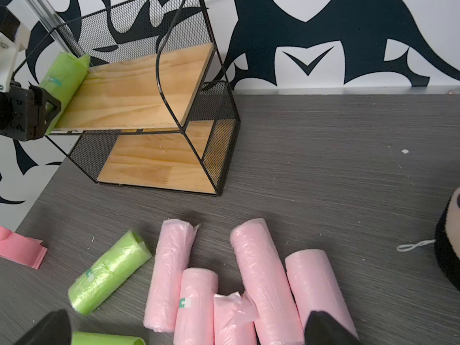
For this image, determine the depth of the labelled pink roll located at (262,271). In cm, please.
about 32.0 centimetres
lateral offset of the labelled pink roll located at (262,271) from the gripper fingers (cm)?
right 8.3 centimetres
is the outermost green roll located at (115,266) left of the jaws
Write 1 for yes and 0 for no.
1
How far forward of the tool tip is the outermost green roll located at (115,266), along the tool axis (cm)?
about 24.2 centimetres
